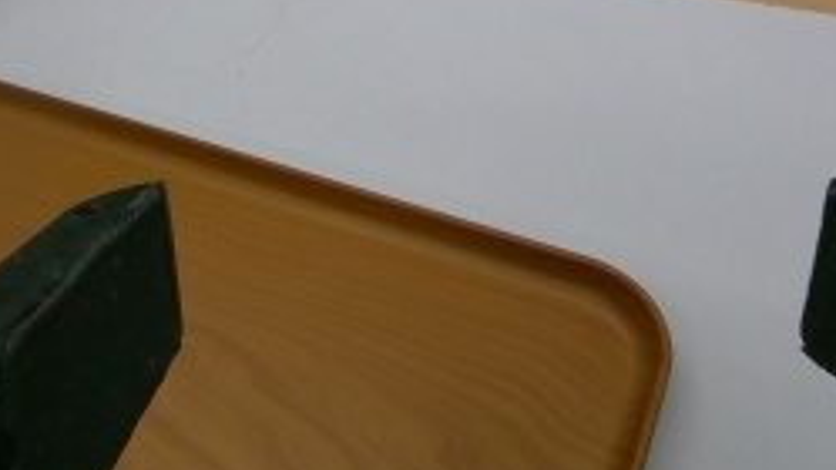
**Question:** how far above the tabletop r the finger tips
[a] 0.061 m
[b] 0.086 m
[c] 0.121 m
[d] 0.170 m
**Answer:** c

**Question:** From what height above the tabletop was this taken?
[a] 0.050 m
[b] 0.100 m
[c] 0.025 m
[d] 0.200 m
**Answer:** d

